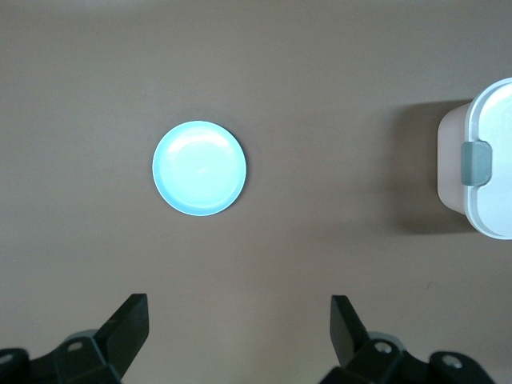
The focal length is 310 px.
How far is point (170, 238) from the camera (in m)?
0.647
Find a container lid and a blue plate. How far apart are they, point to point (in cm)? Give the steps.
Container lid: at (490, 114), depth: about 43.9 cm
Blue plate: at (200, 168), depth: about 61.9 cm
Offset across the image: about 45.1 cm
Depth offset = 61.9 - 43.9 = 18.0 cm
Distance = sqrt(offset across the image^2 + depth offset^2) = sqrt(45.1^2 + 18.0^2) = 48.6 cm
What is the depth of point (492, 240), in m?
0.616
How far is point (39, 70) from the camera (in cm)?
61.5
